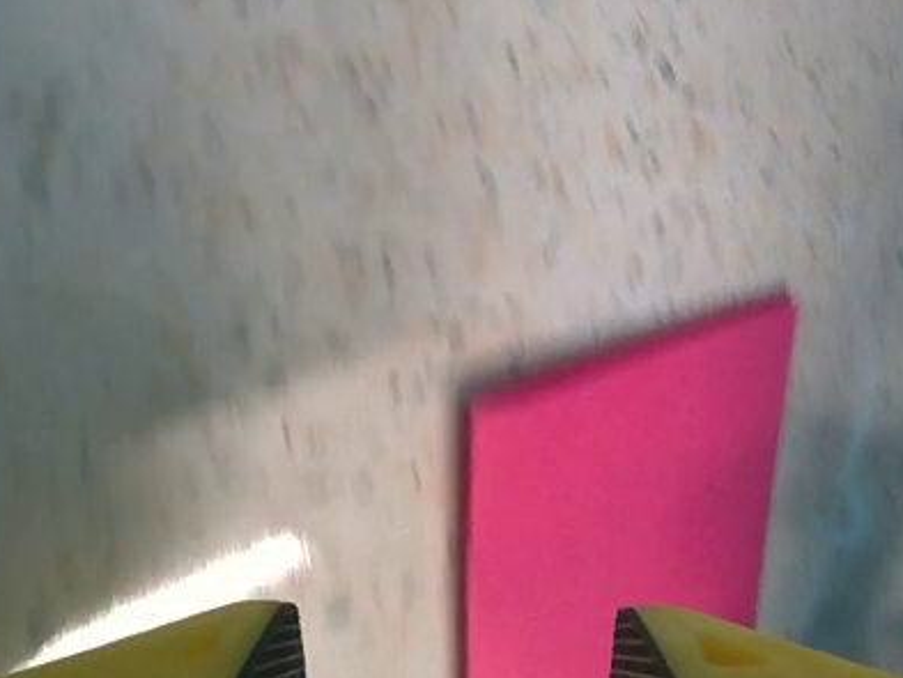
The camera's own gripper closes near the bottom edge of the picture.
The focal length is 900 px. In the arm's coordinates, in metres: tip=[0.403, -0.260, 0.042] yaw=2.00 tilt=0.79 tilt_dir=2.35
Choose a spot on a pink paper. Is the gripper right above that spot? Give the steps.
Pink paper: at (621, 470)
Going straight down, the gripper lands at: (297, 547)
Gap right in the image: about 0.067 m
Gap up in the image: about -0.008 m (measured in the arm's xy plane; from this camera angle, the point appears above the landing spot)
Image right, in the arm's axes = (cos(yaw), sin(yaw)) = (cos(2.00), sin(2.00)) = (-0.416, 0.909)
Image up, in the arm's axes = (-sin(yaw), cos(yaw)) = (-0.909, -0.416)
Move = gap right * image right + gap up * image up = 0.067 * (-0.416, 0.909) + (-0.008) * (-0.909, -0.416) = (-0.021, 0.064) m
New position = tip + move = (0.403, -0.260) + (-0.021, 0.064) = (0.382, -0.196) m
Length of the move = sqrt((-0.021)^2 + 0.064^2) = 0.067 m
Lined up (within 0.02 m)? 0.067 >= 0.02, so no
